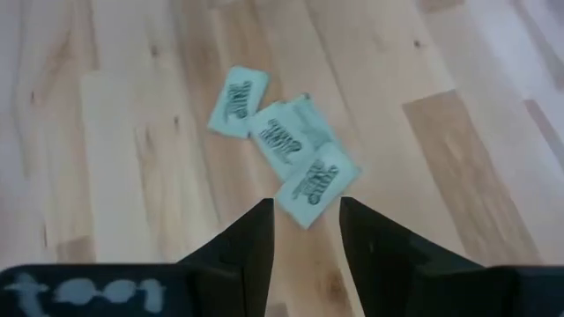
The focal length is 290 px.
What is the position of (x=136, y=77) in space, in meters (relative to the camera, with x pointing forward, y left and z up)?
(0.256, 0.134, 0.077)

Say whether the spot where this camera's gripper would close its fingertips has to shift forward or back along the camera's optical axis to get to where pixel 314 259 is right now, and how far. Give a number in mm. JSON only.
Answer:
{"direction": "forward", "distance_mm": 92}

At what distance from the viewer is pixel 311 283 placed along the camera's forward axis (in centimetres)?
19.8

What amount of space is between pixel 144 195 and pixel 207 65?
0.124 meters

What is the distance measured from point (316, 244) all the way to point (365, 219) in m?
0.127

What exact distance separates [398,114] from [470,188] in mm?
75

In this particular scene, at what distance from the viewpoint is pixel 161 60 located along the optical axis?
0.259 meters

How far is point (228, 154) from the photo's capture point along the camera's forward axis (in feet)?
0.749

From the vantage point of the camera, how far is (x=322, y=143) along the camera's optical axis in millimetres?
222

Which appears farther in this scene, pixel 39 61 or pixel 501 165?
pixel 39 61

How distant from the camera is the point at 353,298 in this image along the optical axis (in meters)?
0.193

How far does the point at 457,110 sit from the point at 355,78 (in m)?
0.083

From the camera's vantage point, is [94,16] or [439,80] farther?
[94,16]

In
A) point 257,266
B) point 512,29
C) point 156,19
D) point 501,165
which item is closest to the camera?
point 257,266

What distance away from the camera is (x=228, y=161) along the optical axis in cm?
22.7

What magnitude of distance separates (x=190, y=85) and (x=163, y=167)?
0.075 meters

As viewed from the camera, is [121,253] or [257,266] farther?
[121,253]

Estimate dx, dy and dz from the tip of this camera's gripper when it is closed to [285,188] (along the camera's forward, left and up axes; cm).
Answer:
(10.5, 0.9, -0.1)

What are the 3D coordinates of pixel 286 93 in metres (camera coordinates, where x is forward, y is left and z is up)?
(0.238, -0.002, 0.057)

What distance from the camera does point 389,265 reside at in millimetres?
67

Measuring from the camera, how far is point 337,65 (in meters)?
0.241

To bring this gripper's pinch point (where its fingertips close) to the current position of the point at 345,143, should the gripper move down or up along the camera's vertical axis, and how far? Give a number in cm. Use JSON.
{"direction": "up", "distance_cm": 3.3}

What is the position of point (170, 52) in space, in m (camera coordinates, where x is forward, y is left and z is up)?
(0.260, 0.104, 0.101)

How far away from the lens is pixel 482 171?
0.208 metres

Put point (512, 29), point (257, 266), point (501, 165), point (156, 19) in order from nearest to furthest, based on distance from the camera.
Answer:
point (257, 266) → point (501, 165) → point (512, 29) → point (156, 19)

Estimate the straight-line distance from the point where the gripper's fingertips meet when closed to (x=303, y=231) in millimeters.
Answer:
103

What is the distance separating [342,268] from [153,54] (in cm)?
24.5
